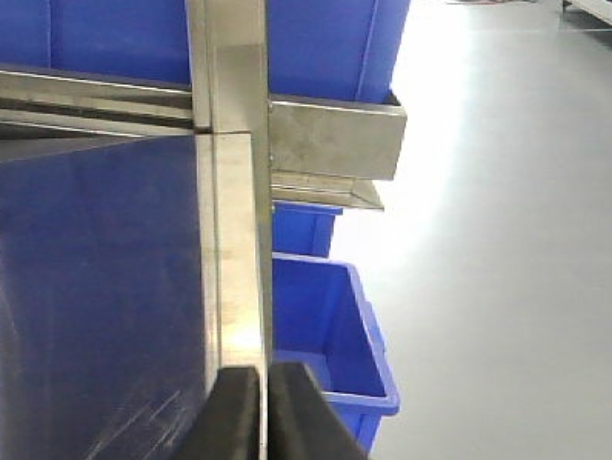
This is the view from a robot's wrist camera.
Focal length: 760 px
Depth reading at the spot at (x=525, y=254)? Give it in cm. Just the number. 206.0
Depth reading at the spot at (x=93, y=237)? Give it in cm. Just the number. 48.0
Depth reading at the spot at (x=191, y=428)? Give it in cm. Just the number. 9.5
Depth reading at the spot at (x=495, y=322)? Give it in cm. Just the number. 178.6
Depth reading at the spot at (x=119, y=6)? Give it in cm. Just the number. 68.9
Depth reading at the spot at (x=23, y=70)? Give it in cm. Just the number. 66.8
From the spot at (x=495, y=322), how far is the spot at (x=191, y=428)? Give it in cm. Just the number. 176.0
